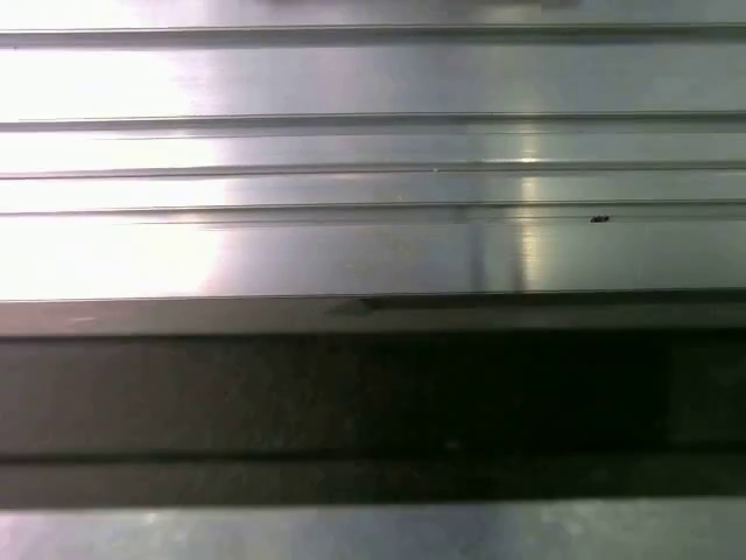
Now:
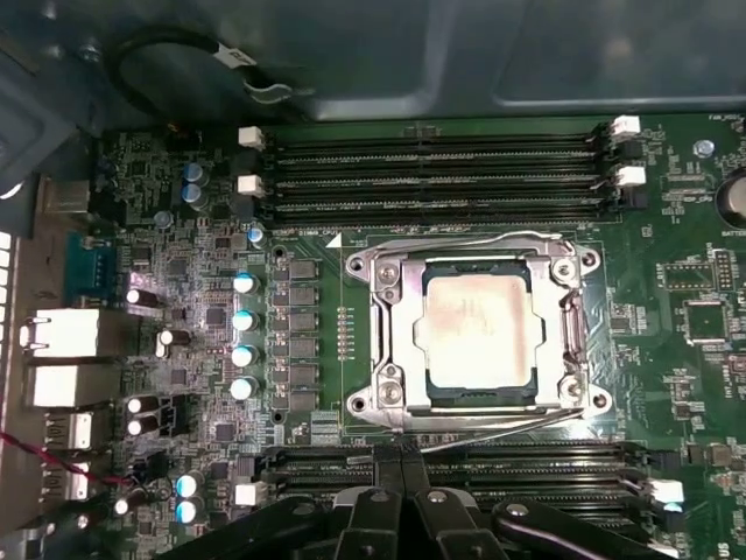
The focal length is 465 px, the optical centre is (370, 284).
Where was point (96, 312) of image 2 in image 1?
out of view
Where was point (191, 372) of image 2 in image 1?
out of view
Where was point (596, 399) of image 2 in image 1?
out of view
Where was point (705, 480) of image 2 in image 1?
out of view
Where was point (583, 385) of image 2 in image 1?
out of view
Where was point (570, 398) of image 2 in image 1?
out of view
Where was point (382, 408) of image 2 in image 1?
out of view
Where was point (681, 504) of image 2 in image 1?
out of view
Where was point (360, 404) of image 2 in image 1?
out of view
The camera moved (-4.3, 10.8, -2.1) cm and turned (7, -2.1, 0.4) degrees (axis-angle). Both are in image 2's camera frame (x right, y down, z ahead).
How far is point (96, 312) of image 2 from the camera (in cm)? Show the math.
In image 1: out of view, so can't triangulate
Estimated depth ≈ 16.1 cm
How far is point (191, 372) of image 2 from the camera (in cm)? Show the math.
In image 1: out of view, so can't triangulate
Estimated depth ≈ 18.6 cm
